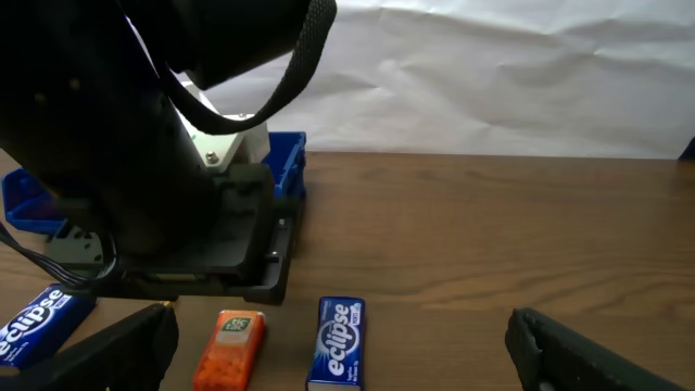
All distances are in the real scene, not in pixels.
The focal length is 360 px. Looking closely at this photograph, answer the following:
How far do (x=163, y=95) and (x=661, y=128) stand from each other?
734mm

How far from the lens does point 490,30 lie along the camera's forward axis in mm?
505

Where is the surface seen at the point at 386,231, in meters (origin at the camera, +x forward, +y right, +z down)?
(0.422, 0.048, 0.039)

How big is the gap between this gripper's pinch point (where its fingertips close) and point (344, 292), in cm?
24.5

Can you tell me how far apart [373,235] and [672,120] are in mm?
541

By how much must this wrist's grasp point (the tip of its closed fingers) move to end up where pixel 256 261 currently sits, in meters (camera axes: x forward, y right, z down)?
(0.062, -0.041, -0.002)

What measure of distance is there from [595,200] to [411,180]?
25.3cm

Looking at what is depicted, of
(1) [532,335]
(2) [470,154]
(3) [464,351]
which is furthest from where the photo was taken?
(2) [470,154]

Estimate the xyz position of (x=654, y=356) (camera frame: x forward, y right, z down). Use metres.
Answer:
(0.278, 0.243, 0.124)

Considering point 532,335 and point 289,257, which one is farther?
point 289,257

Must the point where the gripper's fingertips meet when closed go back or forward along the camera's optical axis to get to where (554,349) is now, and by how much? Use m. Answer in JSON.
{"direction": "back", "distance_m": 0.020}

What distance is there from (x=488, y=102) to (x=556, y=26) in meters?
0.133

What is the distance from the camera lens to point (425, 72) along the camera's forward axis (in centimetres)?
53.6

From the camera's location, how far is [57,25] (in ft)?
0.322

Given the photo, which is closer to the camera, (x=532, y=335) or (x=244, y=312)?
(x=532, y=335)

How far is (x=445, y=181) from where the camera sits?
53.2 cm

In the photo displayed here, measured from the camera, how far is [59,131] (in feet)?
0.358

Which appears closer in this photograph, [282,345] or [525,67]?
[282,345]

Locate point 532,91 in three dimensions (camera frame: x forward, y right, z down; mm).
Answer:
(548, 290, -166)

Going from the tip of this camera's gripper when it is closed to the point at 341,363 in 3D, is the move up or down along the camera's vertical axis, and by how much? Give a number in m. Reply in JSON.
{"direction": "down", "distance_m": 0.080}

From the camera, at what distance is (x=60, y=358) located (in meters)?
0.063

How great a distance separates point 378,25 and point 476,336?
1.382ft

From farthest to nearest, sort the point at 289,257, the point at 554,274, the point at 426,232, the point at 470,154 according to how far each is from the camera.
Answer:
the point at 470,154 → the point at 426,232 → the point at 554,274 → the point at 289,257

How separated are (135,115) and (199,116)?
2.3cm

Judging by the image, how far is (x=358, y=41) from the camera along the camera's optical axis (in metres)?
0.517

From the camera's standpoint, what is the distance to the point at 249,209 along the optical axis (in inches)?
6.54

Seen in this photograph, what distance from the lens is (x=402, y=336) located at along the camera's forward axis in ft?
0.967
